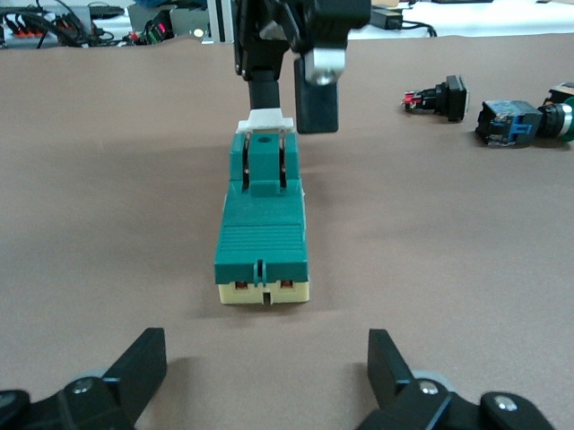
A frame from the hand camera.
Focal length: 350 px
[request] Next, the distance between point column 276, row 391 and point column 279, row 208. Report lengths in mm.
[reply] 90 mm.
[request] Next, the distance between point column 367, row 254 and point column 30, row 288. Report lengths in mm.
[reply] 185 mm.
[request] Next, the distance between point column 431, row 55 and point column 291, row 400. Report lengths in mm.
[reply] 610 mm.
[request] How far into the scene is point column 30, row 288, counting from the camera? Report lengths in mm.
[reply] 184 mm.
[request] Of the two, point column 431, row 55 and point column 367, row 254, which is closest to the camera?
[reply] Point column 367, row 254.
